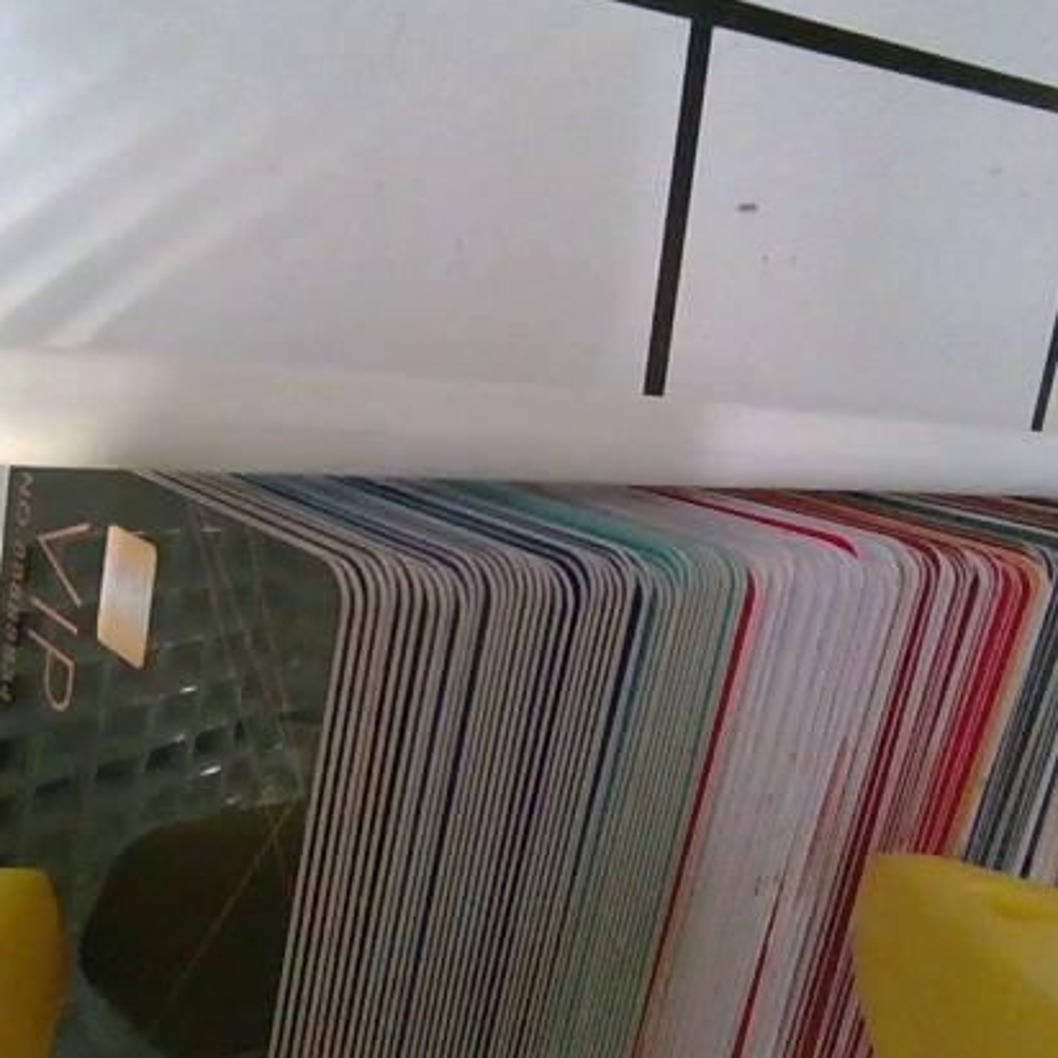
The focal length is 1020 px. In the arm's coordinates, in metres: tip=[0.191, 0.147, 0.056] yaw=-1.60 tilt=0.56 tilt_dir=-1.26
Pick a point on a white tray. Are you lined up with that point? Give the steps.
White tray: at (376, 412)
Going straight down, the gripper lands at: (447, 911)
Offset right in the image ≈ -0.002 m
Offset up in the image ≈ 0.046 m
Image right, in the arm's axes = (cos(yaw), sin(yaw)) = (cos(-1.60), sin(-1.60)) = (-0.029, -1.000)
Image up, in the arm's axes = (-sin(yaw), cos(yaw)) = (1.000, -0.029)
Move = offset right · image right + offset up · image up = -0.002 · (-0.029, -1.000) + 0.046 · (1.000, -0.029) = (0.046, 0.001) m
New position = tip + move = (0.191, 0.147) + (0.046, 0.001) = (0.237, 0.148) m
Length of the move = √(0.046² + 0.001²) = 0.046 m
Lined up (within 0.02 m)? 0.046 ≥ 0.02, so no
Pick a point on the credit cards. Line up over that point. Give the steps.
Credit cards: at (635, 781)
Going straight down, the gripper lands at: (447, 911)
Offset right in the image ≈ 0.012 m
Offset up in the image ≈ 0.015 m
Image right, in the arm's axes = (cos(yaw), sin(yaw)) = (cos(-1.60), sin(-1.60)) = (-0.029, -1.000)
Image up, in the arm's axes = (-sin(yaw), cos(yaw)) = (1.000, -0.029)
Move = offset right · image right + offset up · image up = 0.012 · (-0.029, -1.000) + 0.015 · (1.000, -0.029) = (0.015, -0.012) m
New position = tip + move = (0.191, 0.147) + (0.015, -0.012) = (0.206, 0.135) m
Length of the move = √(0.015² + (-0.012)²) = 0.019 m
Lined up already (within 0.02 m)? 0.019 < 0.02, so yes
